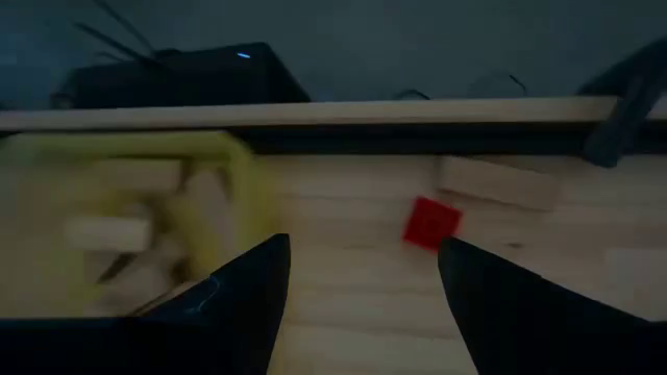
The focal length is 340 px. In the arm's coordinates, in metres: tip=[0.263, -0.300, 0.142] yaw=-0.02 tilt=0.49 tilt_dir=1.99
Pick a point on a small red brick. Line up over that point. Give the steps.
Small red brick: at (431, 221)
Spot straight below the gripper: (394, 229)
Offset right in the image ≈ 0.026 m
Offset up in the image ≈ 0.007 m
Image right, in the arm's axes = (cos(yaw), sin(yaw)) = (cos(-0.02), sin(-0.02)) = (1.000, -0.020)
Image up, in the arm's axes = (-sin(yaw), cos(yaw)) = (0.020, 1.000)
Move = offset right × image right + offset up × image up = 0.026 × (1.000, -0.020) + 0.007 × (0.020, 1.000) = (0.026, 0.006) m
Target = tip + move = (0.263, -0.300) + (0.026, 0.006) = (0.289, -0.294) m
Distance to move = √(0.026² + 0.006²) = 0.027 m
Lined up before moving (within 0.02 m)? 0.027 ≥ 0.02, so no
